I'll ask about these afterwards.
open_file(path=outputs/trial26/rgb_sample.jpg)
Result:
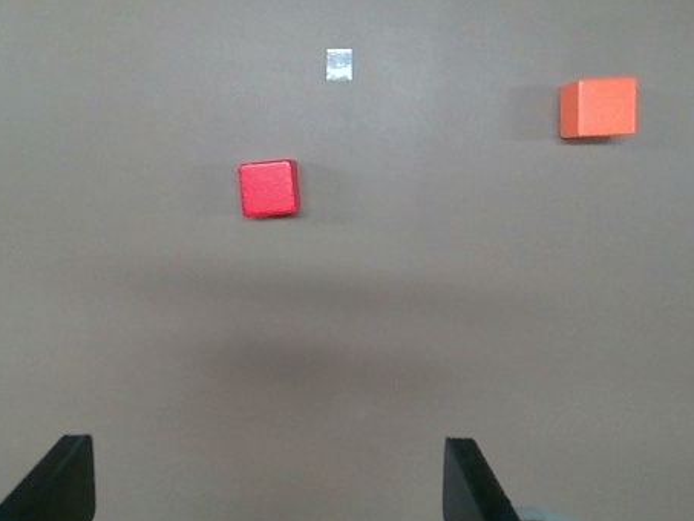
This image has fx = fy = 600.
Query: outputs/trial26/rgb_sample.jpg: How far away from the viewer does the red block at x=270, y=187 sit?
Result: ~53.6 cm.
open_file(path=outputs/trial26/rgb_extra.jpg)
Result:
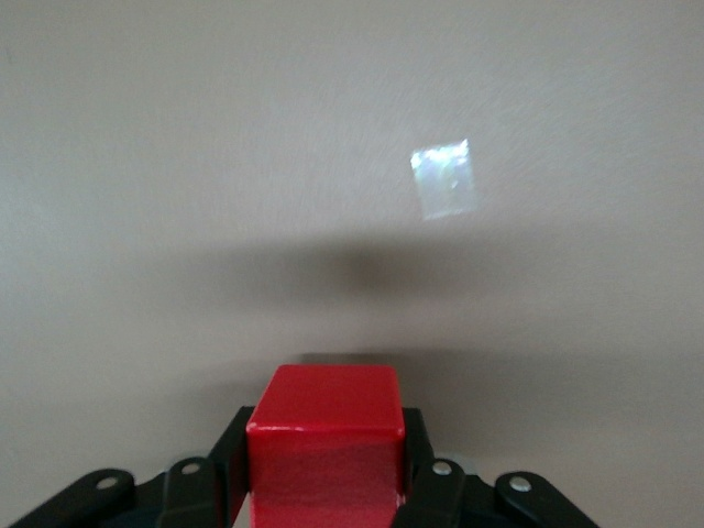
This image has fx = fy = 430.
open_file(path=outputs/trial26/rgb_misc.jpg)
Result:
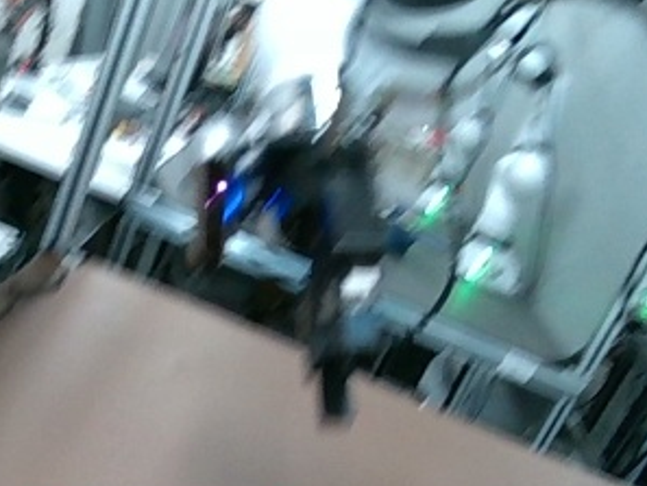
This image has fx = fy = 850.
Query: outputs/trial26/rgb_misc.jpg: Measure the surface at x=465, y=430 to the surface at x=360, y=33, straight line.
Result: ~95.1 cm.
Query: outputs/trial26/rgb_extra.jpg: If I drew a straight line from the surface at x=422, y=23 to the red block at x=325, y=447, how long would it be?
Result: ~16.1 cm.
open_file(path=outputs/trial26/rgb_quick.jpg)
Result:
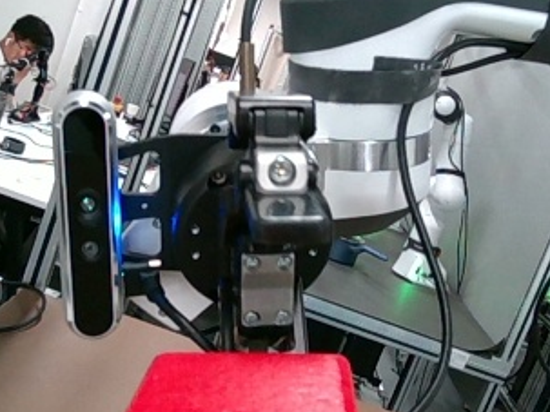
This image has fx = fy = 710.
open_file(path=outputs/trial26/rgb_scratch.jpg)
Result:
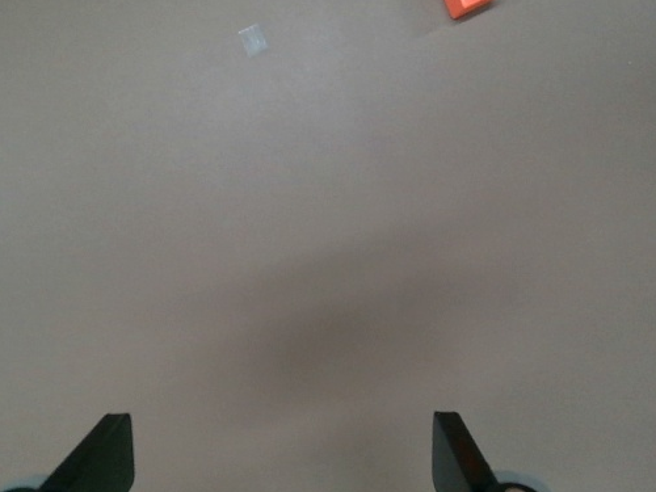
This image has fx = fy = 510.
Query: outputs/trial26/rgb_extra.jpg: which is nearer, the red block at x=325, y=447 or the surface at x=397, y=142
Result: The red block at x=325, y=447.
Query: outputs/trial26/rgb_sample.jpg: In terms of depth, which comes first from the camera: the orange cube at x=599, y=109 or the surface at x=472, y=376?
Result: The orange cube at x=599, y=109.
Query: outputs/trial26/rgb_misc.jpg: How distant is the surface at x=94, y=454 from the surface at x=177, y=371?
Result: ~29.2 cm.
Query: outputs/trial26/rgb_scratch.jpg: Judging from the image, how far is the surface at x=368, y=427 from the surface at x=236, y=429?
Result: ~16.7 cm.
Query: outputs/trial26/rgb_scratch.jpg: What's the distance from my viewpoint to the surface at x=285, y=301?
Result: ~61.6 cm.
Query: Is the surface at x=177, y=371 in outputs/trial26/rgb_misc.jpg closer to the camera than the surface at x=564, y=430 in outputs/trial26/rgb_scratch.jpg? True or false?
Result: False.
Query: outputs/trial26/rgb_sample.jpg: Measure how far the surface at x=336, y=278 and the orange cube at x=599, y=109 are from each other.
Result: ~28.4 cm.
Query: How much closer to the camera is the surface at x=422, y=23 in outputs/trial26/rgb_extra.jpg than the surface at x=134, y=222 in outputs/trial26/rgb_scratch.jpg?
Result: 42.3 cm.
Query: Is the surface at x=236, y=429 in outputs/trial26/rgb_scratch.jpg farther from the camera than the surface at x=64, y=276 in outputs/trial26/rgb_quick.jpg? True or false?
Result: True.
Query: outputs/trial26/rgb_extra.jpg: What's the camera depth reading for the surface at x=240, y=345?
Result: ~19.3 cm.
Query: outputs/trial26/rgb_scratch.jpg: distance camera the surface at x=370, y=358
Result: ~63.4 cm.
